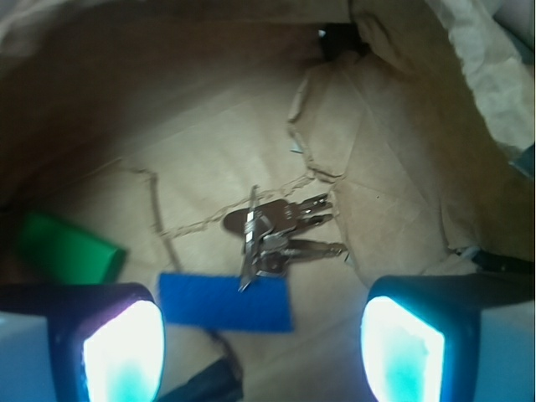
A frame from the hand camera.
[request] Is the blue block at x=196, y=301 narrow enough for a parallel gripper with a 1.7 inches stroke?
[reply] yes
[request] Toward which side of the frame must the green block at x=69, y=255 be moved to get to the blue block at x=196, y=301? Say left or right.
[reply] right
